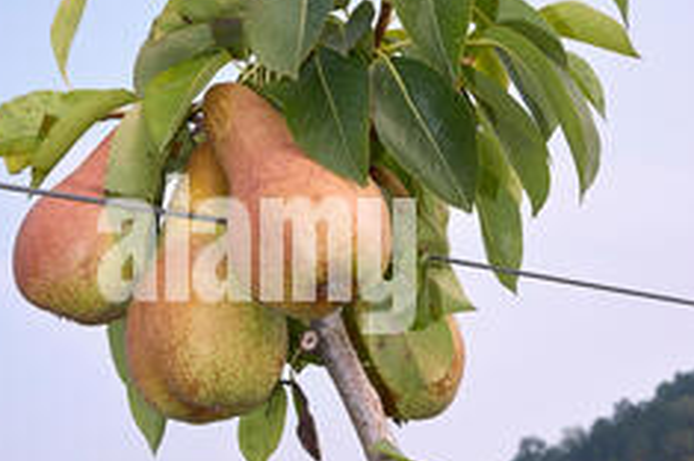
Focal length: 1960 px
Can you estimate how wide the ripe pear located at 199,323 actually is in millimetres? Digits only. 63
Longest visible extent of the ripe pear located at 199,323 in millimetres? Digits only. 114
